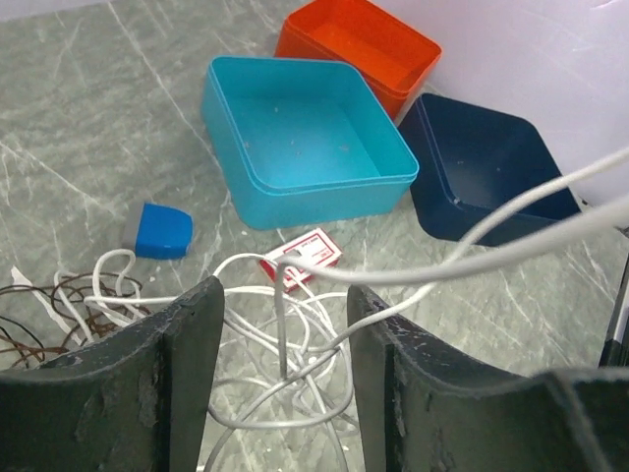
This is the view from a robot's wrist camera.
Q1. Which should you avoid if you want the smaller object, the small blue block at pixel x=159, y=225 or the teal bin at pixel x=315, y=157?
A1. the teal bin

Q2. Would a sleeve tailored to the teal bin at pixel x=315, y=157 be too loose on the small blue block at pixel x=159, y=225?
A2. yes

